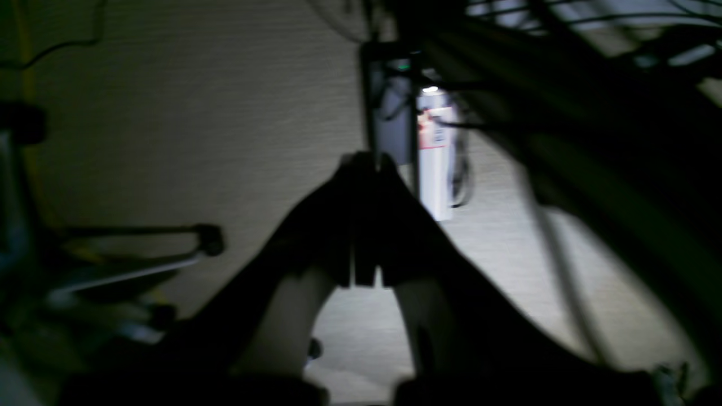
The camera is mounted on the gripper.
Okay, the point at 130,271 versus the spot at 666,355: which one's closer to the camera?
the point at 130,271
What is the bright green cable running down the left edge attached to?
That cable looks yellow, not bright green, and I can't tell what it's attached to.
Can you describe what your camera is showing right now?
I see a dim view of a pale grey surface, with a dark gripper shape in the foreground, a small white item with reddish markings beyond it, and dark cables and bars around the edges.
